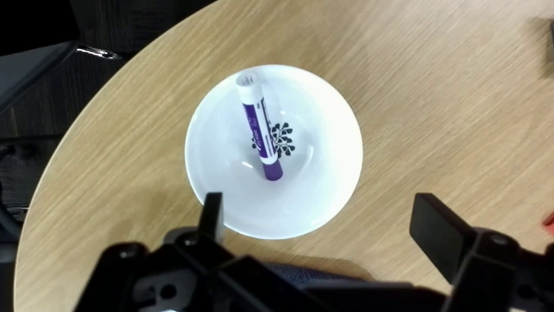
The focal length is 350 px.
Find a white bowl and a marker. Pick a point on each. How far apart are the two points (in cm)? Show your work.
White bowl: pixel (338, 144), depth ≈ 30.4 cm
Marker: pixel (261, 130), depth ≈ 29.2 cm
Gap across the image ≈ 6.8 cm
Depth gap = 30.4 - 29.2 = 1.2 cm
Straight-line distance = √(gap across the image² + depth gap²) = √(6.8² + 1.2²) = 6.9 cm
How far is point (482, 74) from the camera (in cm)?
32.4
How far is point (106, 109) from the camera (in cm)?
35.2
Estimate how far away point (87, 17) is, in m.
0.99
